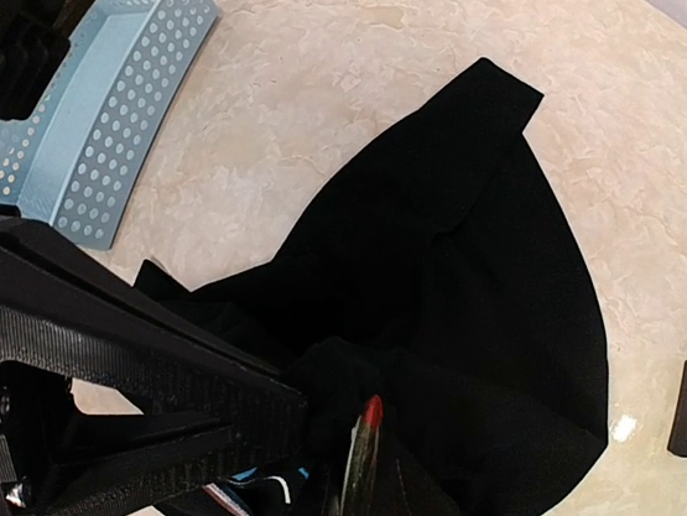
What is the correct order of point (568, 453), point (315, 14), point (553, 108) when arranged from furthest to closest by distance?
1. point (315, 14)
2. point (553, 108)
3. point (568, 453)

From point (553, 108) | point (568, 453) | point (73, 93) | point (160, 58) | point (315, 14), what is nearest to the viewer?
point (568, 453)

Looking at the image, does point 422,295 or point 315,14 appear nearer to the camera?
point 422,295

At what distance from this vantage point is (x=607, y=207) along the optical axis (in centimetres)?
26.4

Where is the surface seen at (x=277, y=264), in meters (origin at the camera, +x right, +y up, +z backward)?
(-0.046, -0.004, -0.293)

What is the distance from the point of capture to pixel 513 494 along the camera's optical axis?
0.216 m

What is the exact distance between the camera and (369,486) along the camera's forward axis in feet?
0.249

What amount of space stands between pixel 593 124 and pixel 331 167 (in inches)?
8.27

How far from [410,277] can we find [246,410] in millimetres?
198

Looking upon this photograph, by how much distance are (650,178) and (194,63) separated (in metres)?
0.419

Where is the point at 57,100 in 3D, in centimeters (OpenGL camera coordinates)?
(-34.9, 19.1, -40.9)

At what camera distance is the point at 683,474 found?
0.697 ft

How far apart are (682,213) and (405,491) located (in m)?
0.313

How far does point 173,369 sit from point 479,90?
298 mm

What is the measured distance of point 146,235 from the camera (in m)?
0.342

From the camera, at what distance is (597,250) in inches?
10.28

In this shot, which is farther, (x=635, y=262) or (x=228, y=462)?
(x=635, y=262)

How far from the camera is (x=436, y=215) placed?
0.274 m

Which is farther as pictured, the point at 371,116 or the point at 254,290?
the point at 371,116

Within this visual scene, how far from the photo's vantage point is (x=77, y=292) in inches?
2.56

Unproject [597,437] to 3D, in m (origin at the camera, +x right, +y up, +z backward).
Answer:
(0.160, -0.114, -0.218)

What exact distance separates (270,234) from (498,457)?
22.0cm

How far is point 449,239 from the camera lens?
10.52 inches
